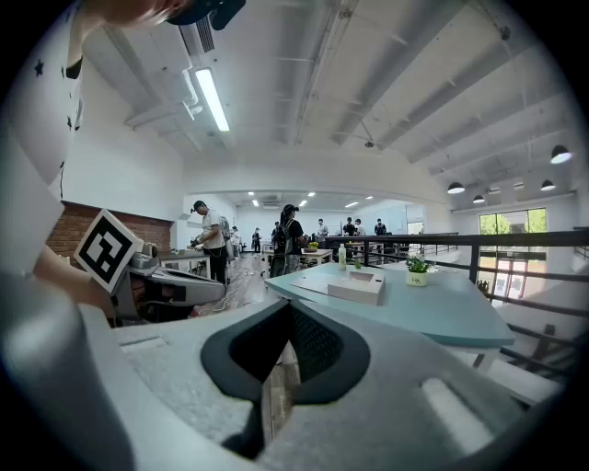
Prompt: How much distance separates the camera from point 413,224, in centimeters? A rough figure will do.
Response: approx. 466 cm

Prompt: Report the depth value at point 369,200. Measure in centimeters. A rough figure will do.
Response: approx. 522 cm

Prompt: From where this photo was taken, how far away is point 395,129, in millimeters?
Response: approx. 2701 mm

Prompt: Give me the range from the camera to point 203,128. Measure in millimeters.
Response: approx. 2109 mm

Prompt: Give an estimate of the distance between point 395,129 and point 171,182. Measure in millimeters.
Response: approx. 5840 mm

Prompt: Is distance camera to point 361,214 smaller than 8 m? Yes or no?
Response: yes

